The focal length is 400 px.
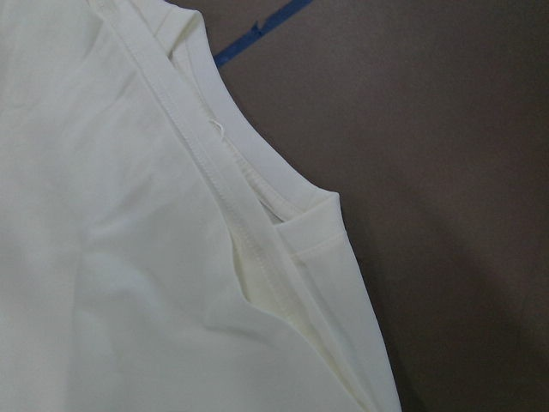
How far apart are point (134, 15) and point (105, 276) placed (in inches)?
7.66

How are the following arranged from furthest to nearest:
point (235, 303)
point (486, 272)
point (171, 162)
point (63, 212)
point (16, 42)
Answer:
point (16, 42) > point (63, 212) > point (171, 162) > point (235, 303) > point (486, 272)

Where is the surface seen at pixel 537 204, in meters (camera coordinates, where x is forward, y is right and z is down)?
(0.202, 0.134, 0.000)

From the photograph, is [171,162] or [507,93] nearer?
[507,93]

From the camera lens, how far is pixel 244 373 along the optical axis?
0.736 feet

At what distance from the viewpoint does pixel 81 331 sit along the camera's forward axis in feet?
0.860

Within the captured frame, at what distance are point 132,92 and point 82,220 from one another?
97 millimetres

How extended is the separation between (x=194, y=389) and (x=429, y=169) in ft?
0.605

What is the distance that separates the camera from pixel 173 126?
26.7cm

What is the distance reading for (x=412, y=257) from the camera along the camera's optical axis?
0.215m

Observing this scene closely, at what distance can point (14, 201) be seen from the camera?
300 millimetres

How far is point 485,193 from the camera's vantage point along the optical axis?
21.0cm

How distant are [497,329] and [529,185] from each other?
2.96 inches

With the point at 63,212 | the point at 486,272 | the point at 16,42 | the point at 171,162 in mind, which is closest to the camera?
the point at 486,272

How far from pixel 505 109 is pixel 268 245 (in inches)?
5.96

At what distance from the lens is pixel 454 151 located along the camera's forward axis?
21.9 cm

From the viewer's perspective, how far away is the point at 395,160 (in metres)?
0.227

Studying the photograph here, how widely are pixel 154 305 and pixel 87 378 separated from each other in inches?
2.63

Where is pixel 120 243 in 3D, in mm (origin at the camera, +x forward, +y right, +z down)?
(264, -103, 26)

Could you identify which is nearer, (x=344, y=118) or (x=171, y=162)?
(x=344, y=118)

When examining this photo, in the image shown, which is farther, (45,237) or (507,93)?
(45,237)

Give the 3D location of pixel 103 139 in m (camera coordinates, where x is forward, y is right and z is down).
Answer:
(0.285, -0.124, -0.047)

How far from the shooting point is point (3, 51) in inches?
13.25
